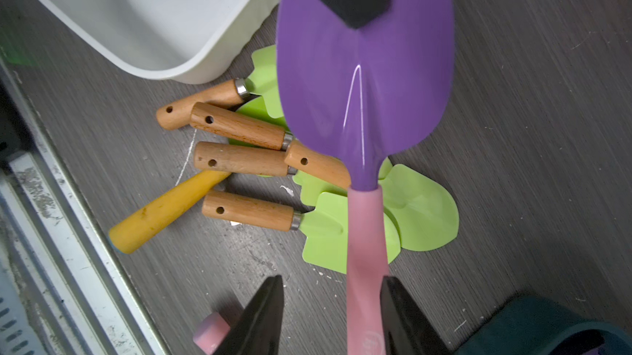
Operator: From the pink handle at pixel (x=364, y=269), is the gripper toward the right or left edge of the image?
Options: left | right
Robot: left
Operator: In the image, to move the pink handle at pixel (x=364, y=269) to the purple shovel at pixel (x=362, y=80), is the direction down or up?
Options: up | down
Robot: up
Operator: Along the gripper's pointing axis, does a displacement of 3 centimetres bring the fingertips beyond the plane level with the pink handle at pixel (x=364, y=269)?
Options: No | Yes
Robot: Yes
